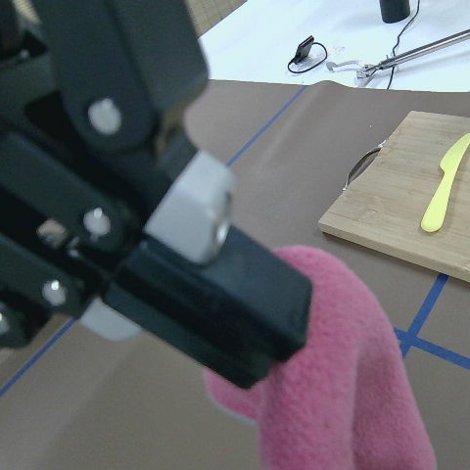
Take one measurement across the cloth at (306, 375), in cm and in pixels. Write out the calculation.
True size ≈ 5.8 cm
Opposite edges: (219, 404), (398, 345)
Size in the image = √((398 - 219)² + (404 - 345)²) = 188 px
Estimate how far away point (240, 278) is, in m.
0.104
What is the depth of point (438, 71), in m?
0.919
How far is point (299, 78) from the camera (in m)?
1.099
